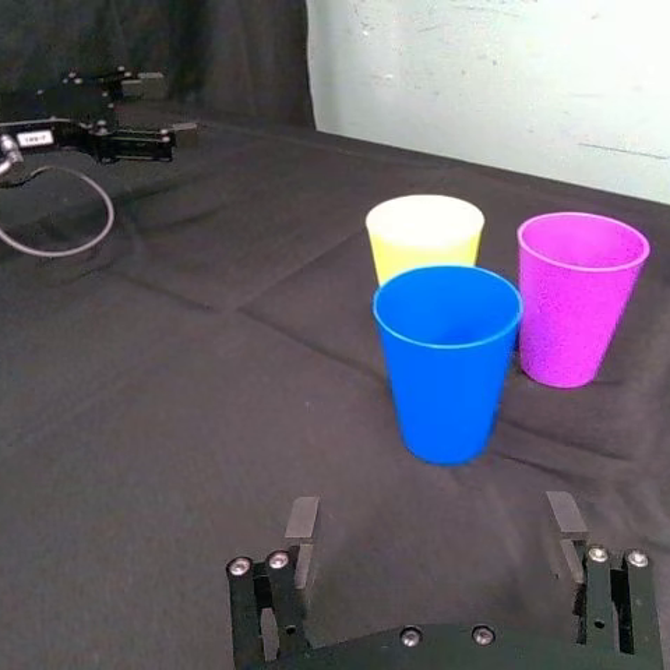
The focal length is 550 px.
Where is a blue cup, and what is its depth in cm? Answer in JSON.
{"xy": [445, 317], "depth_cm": 27.4}
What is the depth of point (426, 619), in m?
0.209
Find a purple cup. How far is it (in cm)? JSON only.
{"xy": [574, 317], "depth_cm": 27.0}
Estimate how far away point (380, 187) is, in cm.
54.8
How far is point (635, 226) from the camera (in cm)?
46.3
